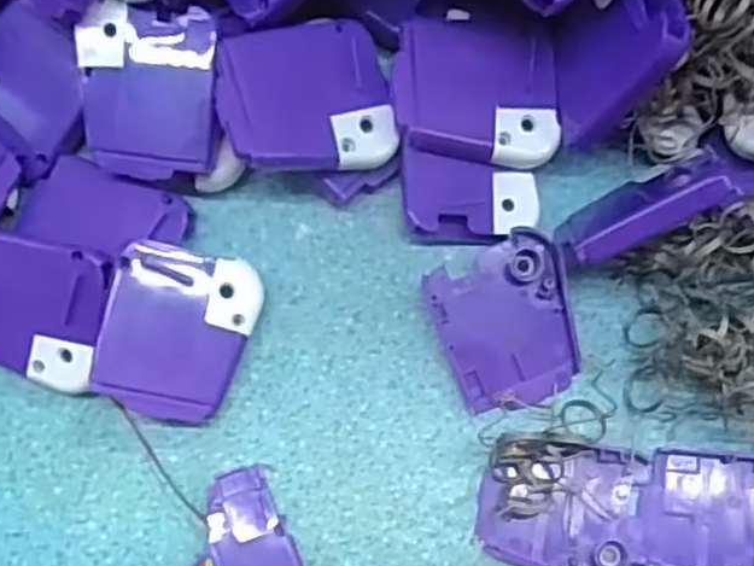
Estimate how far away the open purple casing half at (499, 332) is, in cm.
31.2
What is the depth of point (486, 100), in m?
0.30
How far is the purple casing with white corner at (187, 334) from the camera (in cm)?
30.2
